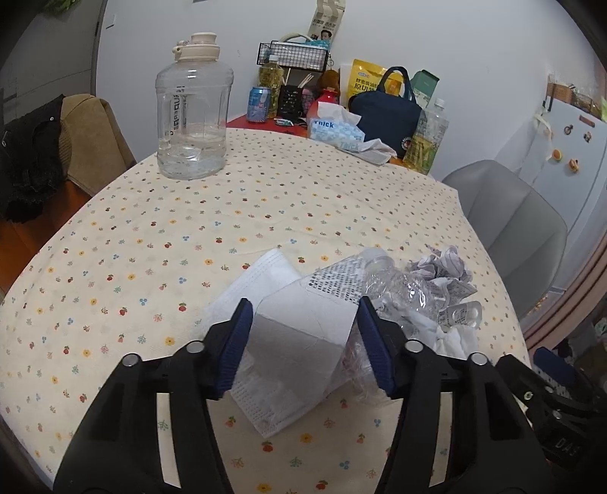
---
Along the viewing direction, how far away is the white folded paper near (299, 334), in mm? 109
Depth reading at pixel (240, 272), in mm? 212
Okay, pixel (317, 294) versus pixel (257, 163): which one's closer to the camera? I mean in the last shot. pixel (317, 294)
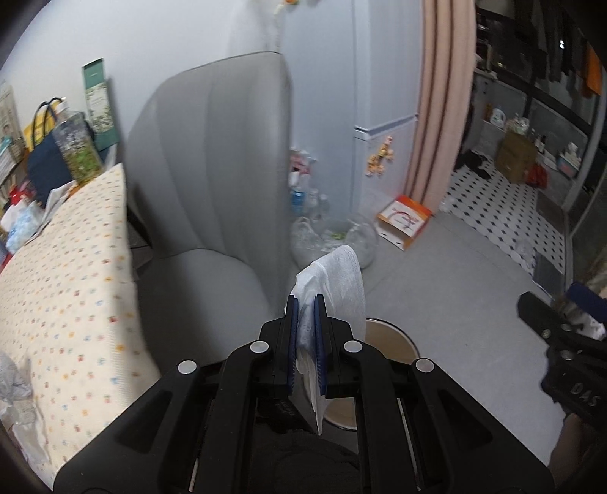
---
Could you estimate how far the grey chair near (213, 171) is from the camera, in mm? 448
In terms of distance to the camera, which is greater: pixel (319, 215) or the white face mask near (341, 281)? pixel (319, 215)
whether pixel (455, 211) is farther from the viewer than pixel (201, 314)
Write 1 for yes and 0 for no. 1
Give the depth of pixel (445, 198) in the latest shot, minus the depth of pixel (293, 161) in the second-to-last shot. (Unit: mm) 934
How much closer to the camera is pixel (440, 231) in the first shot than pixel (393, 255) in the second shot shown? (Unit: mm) 733
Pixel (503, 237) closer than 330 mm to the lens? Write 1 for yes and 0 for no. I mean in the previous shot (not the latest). 0
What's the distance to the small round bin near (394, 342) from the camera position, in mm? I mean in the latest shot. 459
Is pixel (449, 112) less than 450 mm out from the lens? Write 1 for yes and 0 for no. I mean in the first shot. 0
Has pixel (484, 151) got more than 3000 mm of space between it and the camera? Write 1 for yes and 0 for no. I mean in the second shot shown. 0
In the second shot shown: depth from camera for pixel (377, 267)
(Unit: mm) 1051
